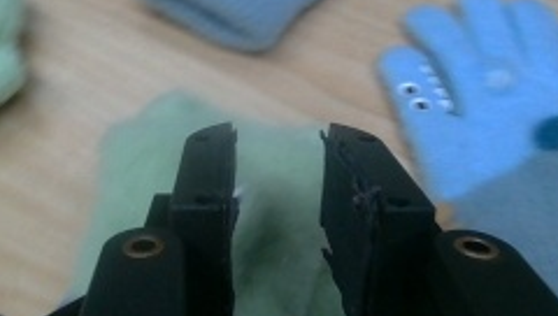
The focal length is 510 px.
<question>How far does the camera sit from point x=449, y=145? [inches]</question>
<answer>I'd estimate 6.4 inches.</answer>
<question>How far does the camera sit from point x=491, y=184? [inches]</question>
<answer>I'd estimate 6.0 inches.</answer>
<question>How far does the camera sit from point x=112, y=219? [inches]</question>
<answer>I'd estimate 5.2 inches.</answer>
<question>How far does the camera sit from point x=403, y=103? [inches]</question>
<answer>I'd estimate 6.7 inches.</answer>
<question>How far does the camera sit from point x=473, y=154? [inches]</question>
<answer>I'd estimate 6.3 inches.</answer>
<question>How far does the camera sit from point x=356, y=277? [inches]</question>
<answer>I'd estimate 3.0 inches.</answer>
